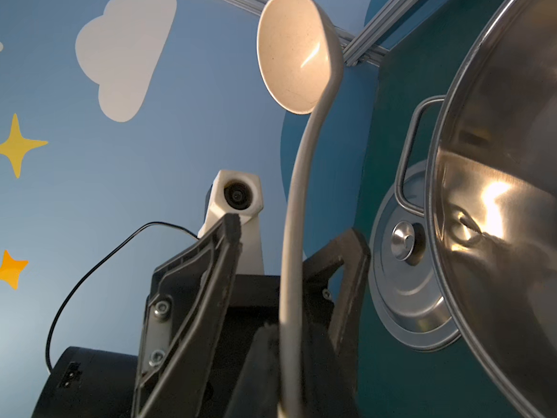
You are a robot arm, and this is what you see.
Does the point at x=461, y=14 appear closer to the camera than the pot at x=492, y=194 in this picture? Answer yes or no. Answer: no
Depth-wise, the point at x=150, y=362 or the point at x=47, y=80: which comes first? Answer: the point at x=150, y=362
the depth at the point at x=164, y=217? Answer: 0.641 m
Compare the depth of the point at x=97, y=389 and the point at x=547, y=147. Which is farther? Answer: the point at x=547, y=147
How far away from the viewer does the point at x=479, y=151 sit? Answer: 0.252 m
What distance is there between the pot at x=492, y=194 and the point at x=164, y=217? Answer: 0.553 m
